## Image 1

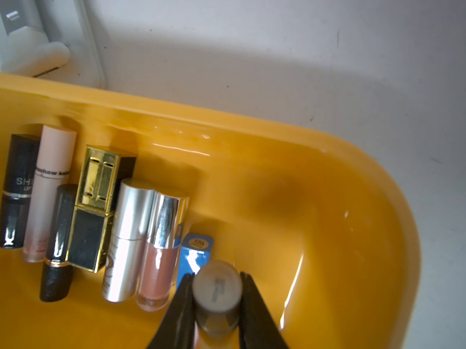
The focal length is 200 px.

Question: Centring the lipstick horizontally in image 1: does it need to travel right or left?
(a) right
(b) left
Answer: a

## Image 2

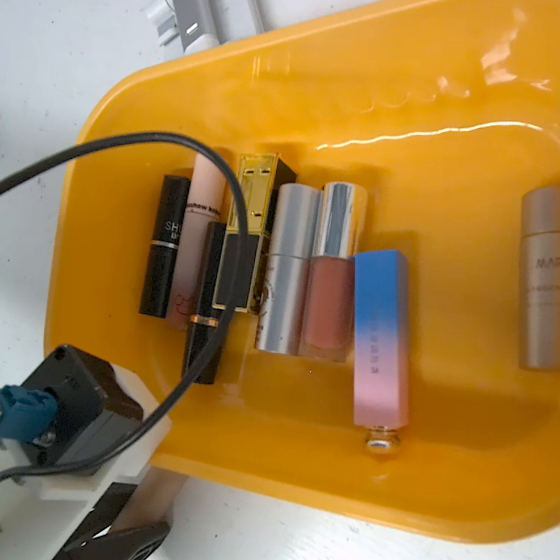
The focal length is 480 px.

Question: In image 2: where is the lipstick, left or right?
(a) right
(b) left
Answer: a

